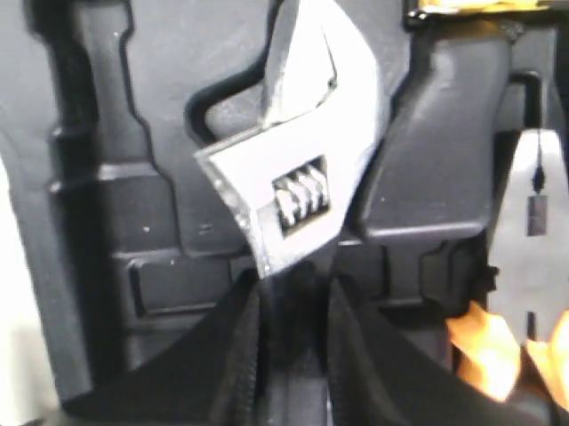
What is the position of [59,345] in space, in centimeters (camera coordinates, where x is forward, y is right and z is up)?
(11.4, -5.8, -3.9)

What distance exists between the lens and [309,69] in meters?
0.10

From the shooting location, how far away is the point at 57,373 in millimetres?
116

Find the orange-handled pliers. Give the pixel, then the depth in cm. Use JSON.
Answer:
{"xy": [524, 231], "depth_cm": 11.7}

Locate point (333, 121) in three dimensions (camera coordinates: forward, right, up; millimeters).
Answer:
(98, 11, 17)

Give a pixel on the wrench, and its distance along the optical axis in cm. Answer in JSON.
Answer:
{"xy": [302, 177], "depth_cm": 9.7}

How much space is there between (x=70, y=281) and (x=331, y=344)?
0.233ft

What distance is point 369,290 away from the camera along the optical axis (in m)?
0.13

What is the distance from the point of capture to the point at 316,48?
0.10m

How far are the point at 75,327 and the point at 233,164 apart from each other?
0.07 m

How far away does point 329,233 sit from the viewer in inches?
4.08

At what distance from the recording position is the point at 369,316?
88mm

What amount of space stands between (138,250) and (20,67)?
52 millimetres

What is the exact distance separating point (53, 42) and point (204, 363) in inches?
3.15

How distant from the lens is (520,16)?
0.11 metres

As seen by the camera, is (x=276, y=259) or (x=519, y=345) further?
(x=519, y=345)

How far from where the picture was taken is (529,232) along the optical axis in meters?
0.12
